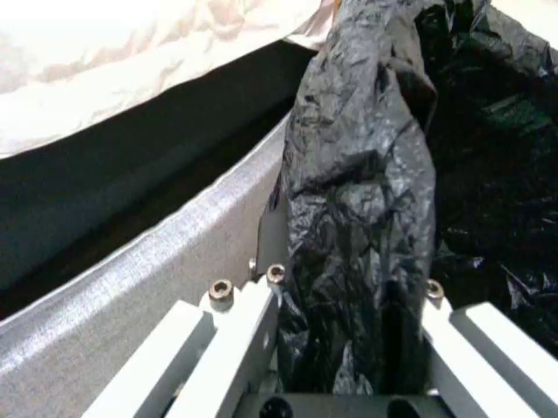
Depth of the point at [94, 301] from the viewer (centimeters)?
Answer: 31.3
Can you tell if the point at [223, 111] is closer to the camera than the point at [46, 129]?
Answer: No
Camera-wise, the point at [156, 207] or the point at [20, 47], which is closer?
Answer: point at [20, 47]
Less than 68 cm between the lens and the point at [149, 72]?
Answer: Yes
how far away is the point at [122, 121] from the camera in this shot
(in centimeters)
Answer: 31.7
